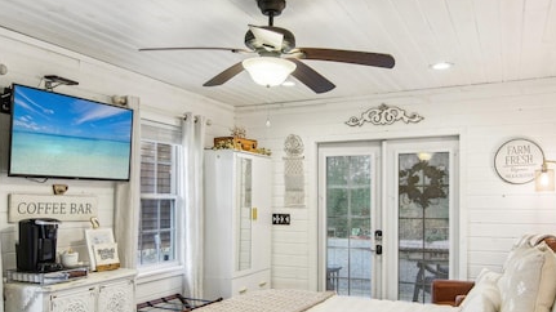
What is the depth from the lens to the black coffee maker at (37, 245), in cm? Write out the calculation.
Opposite edges: (38, 218), (38, 272)
Real size parallel to the image plane ~ 34.7 cm
Size in the image = 272 - 218 = 54 px
Focal length ~ 490 px
Depth = focal length * real size / size in the image = 490 * 34.7 / 54 = 314.9 cm
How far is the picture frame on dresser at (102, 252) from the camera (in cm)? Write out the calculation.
Opposite edges: (99, 228), (105, 270)
Real size parallel to the image plane ~ 31.8 cm
Size in the image = sqrt((105 - 99)**2 + (270 - 228)**2) = 42 px
Depth = focal length * real size / size in the image = 490 * 31.8 / 42 = 371.0 cm
